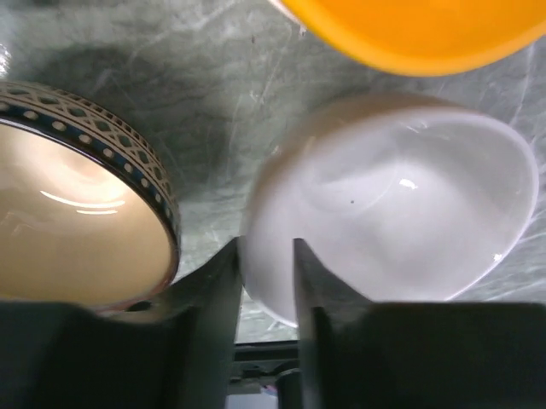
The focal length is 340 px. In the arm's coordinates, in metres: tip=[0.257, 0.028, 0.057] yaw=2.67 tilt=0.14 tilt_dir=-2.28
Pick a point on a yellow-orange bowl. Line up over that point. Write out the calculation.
Yellow-orange bowl: at (408, 37)
Where the gripper would land: (267, 244)
Error right in the image ≈ 0.031 m
Error up in the image ≈ 0.093 m
Image right, in the arm's axes = (cos(yaw), sin(yaw)) = (cos(2.67), sin(2.67)) = (-0.891, 0.454)
Image up, in the arm's axes = (-sin(yaw), cos(yaw)) = (-0.454, -0.891)
Move = error right * image right + error up * image up = 0.031 * (-0.891, 0.454) + 0.093 * (-0.454, -0.891) = (-0.070, -0.069) m
New position = tip + move = (0.257, 0.028) + (-0.070, -0.069) = (0.187, -0.041) m
Distance to move = sqrt((-0.070)^2 + (-0.069)^2) = 0.098 m
Already lined up (within 0.02 m)? 0.098 >= 0.02, so no
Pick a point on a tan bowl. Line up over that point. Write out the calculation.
Tan bowl: at (90, 223)
Where the gripper would land: (267, 244)
Error right in the image ≈ -0.095 m
Error up in the image ≈ -0.014 m (measured parallel to the ground, though from here the point appears above the landing spot)
Image right, in the arm's axes = (cos(yaw), sin(yaw)) = (cos(2.67), sin(2.67)) = (-0.891, 0.454)
Image up, in the arm's axes = (-sin(yaw), cos(yaw)) = (-0.454, -0.891)
Move = error right * image right + error up * image up = -0.095 * (-0.891, 0.454) + (-0.014) * (-0.454, -0.891) = (0.091, -0.031) m
New position = tip + move = (0.257, 0.028) + (0.091, -0.031) = (0.348, -0.003) m
Distance to move = sqrt(0.091^2 + (-0.031)^2) = 0.096 m
Already lined up (within 0.02 m)? 0.096 >= 0.02, so no
